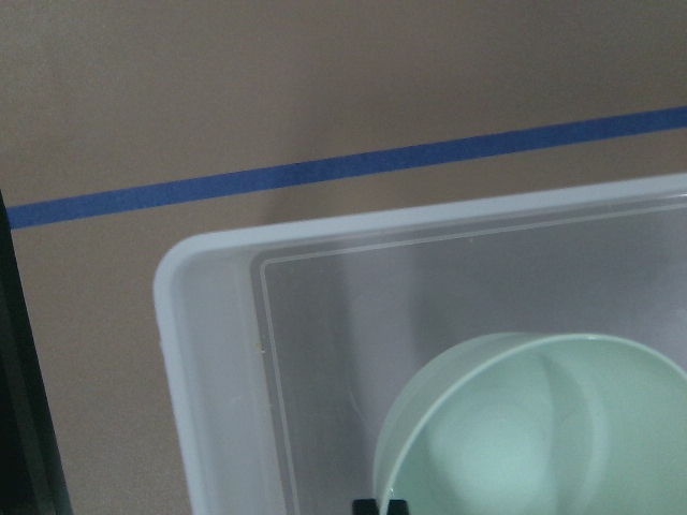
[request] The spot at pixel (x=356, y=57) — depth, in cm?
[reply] 22.7 cm
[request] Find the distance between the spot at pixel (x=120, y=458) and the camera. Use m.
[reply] 0.235 m
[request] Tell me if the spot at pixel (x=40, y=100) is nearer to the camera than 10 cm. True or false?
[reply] False
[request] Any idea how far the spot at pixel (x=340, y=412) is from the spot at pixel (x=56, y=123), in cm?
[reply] 18.6 cm
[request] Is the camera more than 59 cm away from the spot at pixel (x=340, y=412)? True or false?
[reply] False
